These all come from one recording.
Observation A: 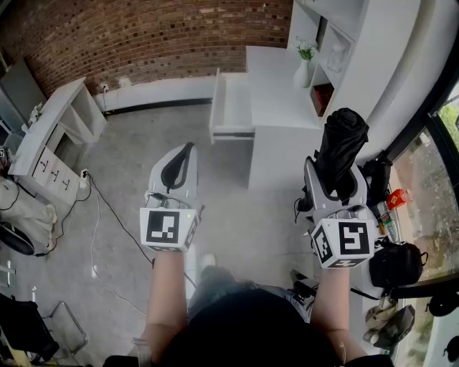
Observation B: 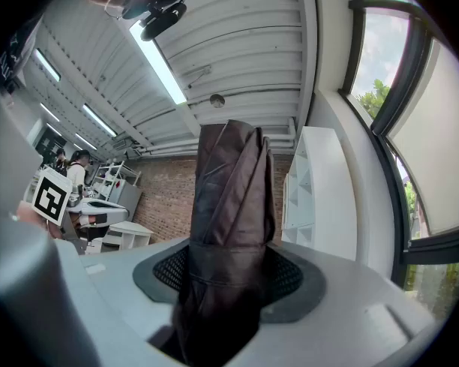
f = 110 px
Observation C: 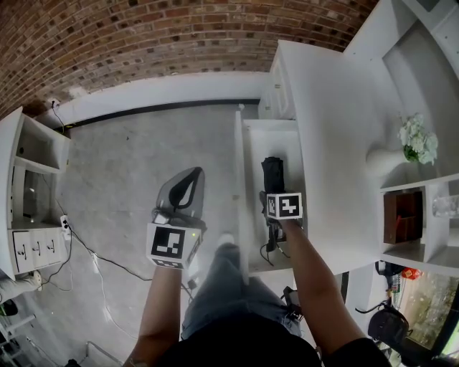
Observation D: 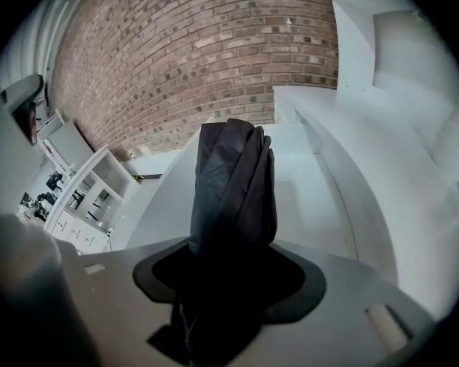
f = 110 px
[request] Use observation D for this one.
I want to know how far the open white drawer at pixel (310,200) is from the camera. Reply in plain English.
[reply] 0.18 m.
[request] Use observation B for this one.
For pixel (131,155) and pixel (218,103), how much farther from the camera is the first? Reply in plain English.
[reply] By about 1.70 m.
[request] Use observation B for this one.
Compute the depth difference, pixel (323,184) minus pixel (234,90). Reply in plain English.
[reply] Close to -0.81 m.
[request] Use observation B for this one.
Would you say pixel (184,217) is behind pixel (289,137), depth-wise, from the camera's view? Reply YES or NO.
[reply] YES
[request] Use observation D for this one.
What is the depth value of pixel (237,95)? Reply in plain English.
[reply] 0.59 m, roughly.
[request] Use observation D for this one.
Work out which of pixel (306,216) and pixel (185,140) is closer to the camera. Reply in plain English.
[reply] Pixel (306,216) is in front.
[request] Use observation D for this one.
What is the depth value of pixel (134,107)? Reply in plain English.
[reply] The depth is 0.69 m.
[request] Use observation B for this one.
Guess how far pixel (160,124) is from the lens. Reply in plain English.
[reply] About 2.05 m.
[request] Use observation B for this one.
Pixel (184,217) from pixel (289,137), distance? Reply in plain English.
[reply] I get 2.06 m.
